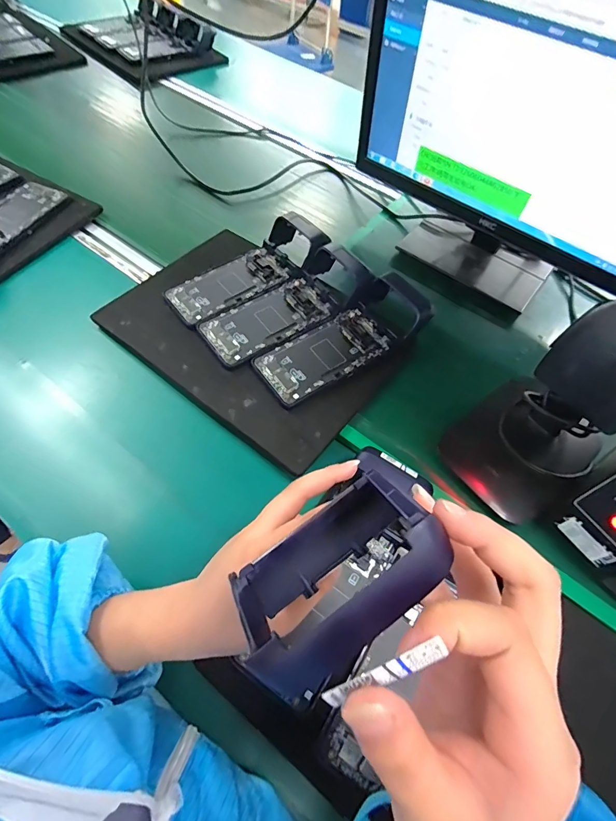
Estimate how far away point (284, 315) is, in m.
0.474
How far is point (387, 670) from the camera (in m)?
0.117
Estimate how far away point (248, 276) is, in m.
0.504
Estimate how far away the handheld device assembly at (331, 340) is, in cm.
48.0
